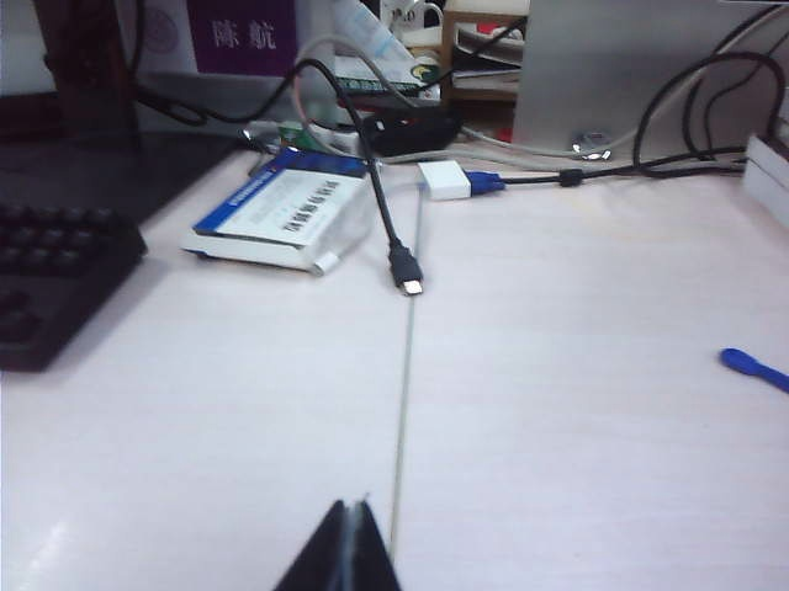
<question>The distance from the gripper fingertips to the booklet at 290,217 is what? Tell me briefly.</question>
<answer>Close to 37.0 cm.</answer>
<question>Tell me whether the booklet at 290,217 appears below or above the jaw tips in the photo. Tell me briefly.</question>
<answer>The booklet at 290,217 appears above the jaw tips in the photo.</answer>
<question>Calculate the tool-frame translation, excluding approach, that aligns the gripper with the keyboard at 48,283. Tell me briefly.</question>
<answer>You'd move 21.4 cm left and 8.2 cm down.</answer>
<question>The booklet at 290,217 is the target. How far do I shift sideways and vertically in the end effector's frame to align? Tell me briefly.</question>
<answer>You'd move 8.5 cm left and 7.9 cm down.</answer>
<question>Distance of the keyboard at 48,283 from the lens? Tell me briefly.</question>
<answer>Depth: 34.8 cm.</answer>
